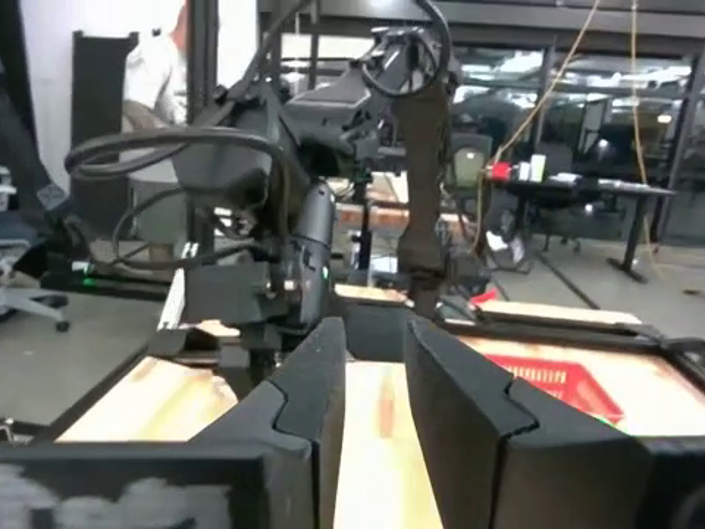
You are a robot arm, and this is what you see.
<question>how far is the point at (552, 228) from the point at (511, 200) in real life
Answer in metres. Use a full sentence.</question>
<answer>As the crow flies, the point at (511, 200) to the point at (552, 228) is 0.59 m.</answer>
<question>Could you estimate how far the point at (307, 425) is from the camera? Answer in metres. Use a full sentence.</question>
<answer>The z-distance from the camera to the point at (307, 425) is 0.06 m.</answer>
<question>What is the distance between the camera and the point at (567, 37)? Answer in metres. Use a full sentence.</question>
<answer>The distance from the camera to the point at (567, 37) is 4.14 m.</answer>
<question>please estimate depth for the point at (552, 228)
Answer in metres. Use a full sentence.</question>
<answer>The point at (552, 228) appears at a camera distance of 4.23 m.</answer>
